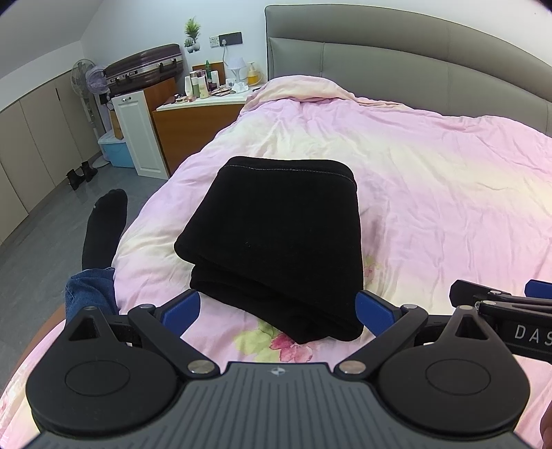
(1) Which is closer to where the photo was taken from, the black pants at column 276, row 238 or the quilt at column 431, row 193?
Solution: the black pants
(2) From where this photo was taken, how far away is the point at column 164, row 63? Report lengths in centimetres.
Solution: 127.2 centimetres
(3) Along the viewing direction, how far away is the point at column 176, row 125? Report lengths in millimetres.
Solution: 1352 millimetres
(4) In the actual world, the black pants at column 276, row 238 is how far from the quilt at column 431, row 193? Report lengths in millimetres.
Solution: 402 millimetres
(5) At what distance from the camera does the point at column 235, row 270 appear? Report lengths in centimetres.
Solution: 31.4 centimetres
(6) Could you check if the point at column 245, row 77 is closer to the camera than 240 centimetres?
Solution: yes
